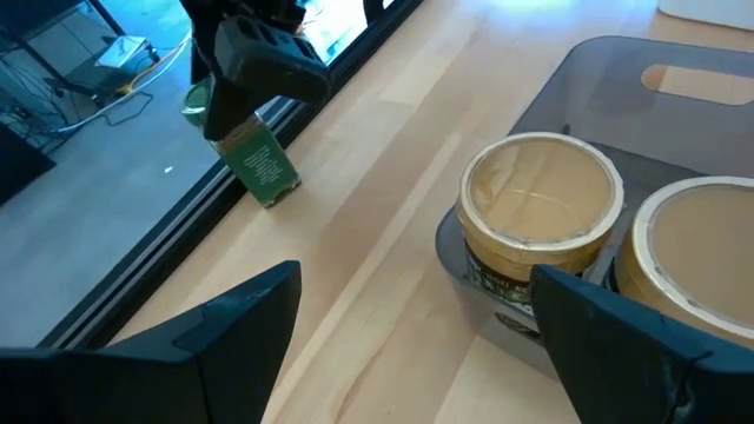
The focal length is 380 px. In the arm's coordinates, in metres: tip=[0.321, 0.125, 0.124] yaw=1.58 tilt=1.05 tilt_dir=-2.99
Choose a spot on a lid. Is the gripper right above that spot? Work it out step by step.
Lid: at (540, 180)
Spot straight below the gripper: (456, 399)
Gap right in the picture ≈ 0.048 m
Gap up in the picture ≈ 0.050 m
Picture right, in the arm's axes = (cos(yaw), sin(yaw)) = (cos(1.58), sin(1.58)) = (-0.009, 1.000)
Picture up, in the arm's axes = (-sin(yaw), cos(yaw)) = (-1.000, -0.009)
Move = gap right × picture right + gap up × picture up = 0.048 × (-0.009, 1.000) + 0.050 × (-1.000, -0.009) = (-0.050, 0.048) m
Goal = tip + move = (0.321, 0.125) + (-0.050, 0.048) = (0.271, 0.173) m
Distance to move = √((-0.050)² + 0.048²) = 0.069 m
Lined up (within 0.02 m)? 0.069 ≥ 0.02, so no
